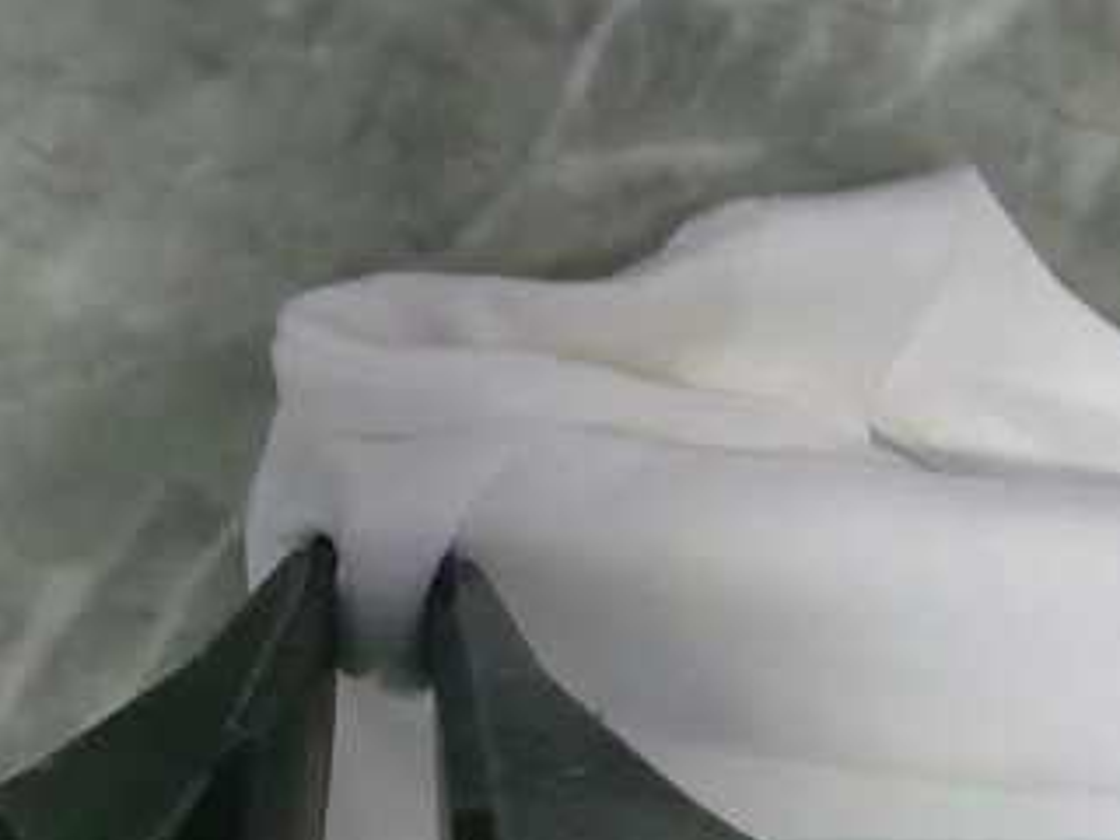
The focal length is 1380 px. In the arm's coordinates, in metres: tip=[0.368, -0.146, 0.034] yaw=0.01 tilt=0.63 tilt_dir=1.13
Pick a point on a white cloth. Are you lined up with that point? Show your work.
White cloth: pixel (883, 540)
Spot straight below the gripper: (374, 571)
Offset right in the picture ~ 0.067 m
Offset up in the picture ~ -0.005 m (as if seen from straight overhead; perspective puts the point's pixel above the landing spot)
Picture right, in the arm's axes = (cos(yaw), sin(yaw)) = (cos(0.01), sin(0.01)) = (1.000, 0.010)
Picture up, in the arm's axes = (-sin(yaw), cos(yaw)) = (-0.010, 1.000)
Move = offset right * picture right + offset up * picture up = 0.067 * (1.000, 0.010) + (-0.005) * (-0.010, 1.000) = (0.067, -0.004) m
Target = tip + move = (0.368, -0.146) + (0.067, -0.004) = (0.435, -0.150) m
Distance to move = sqrt(0.067**2 + (-0.004)**2) = 0.067 m
Lined up (within 0.02 m)? 0.067 >= 0.02, so no
